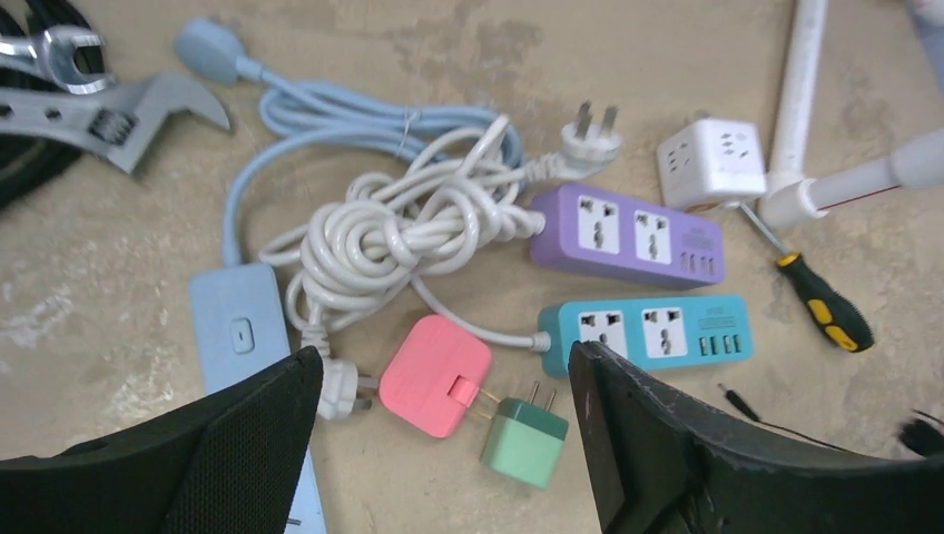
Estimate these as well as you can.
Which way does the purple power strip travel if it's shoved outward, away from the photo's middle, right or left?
right
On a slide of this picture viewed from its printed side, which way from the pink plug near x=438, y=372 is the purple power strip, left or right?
right
